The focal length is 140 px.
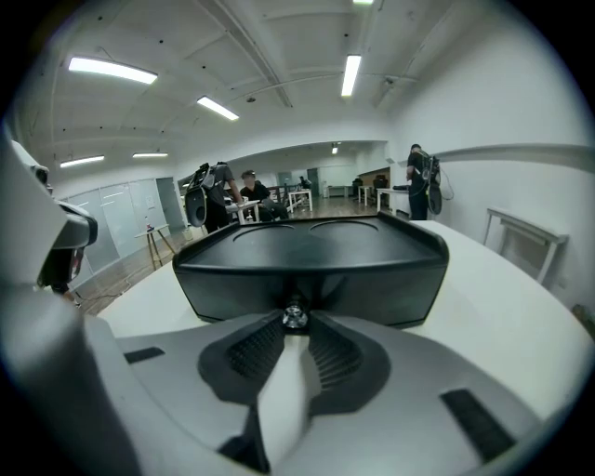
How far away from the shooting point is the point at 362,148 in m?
4.684

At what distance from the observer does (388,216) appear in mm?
157

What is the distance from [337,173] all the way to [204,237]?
6081 mm

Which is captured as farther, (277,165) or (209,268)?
(277,165)

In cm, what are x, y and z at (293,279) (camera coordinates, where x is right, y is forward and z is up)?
(-0.4, 10.5, -2.9)

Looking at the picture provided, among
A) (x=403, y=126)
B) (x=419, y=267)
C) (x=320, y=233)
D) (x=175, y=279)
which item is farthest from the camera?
(x=403, y=126)

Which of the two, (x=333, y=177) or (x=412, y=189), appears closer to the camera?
(x=412, y=189)

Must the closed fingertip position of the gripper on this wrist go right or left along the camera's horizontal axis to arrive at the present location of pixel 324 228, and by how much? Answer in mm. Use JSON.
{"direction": "right", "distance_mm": 38}

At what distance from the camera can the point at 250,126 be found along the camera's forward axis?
3.419m

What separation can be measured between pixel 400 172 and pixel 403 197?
0.686 m

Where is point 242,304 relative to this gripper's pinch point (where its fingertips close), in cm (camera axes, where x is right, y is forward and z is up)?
(-4.7, 1.4, -0.7)

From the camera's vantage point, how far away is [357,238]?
13.6 cm

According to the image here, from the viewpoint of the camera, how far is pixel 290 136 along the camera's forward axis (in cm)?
346.5

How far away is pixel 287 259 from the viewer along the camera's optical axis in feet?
0.388

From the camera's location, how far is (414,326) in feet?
0.353

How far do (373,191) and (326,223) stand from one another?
16.757 ft

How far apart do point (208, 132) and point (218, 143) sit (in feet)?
1.956

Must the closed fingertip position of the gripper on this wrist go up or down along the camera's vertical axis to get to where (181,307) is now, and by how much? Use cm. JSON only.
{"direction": "down", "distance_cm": 4.2}

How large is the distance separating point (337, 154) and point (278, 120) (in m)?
2.690

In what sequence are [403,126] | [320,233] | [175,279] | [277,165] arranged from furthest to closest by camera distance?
[277,165] > [403,126] > [175,279] > [320,233]

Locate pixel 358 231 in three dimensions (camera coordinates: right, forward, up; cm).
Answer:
(6.5, 14.8, 1.0)

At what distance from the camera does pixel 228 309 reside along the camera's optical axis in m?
0.125

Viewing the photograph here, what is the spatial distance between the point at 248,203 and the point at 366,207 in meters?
3.904

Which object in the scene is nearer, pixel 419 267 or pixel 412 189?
pixel 419 267

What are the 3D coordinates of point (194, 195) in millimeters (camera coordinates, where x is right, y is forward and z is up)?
(-1135, 1282, 496)

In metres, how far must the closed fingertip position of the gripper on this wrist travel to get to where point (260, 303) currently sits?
0.029

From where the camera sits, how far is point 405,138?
2.351m
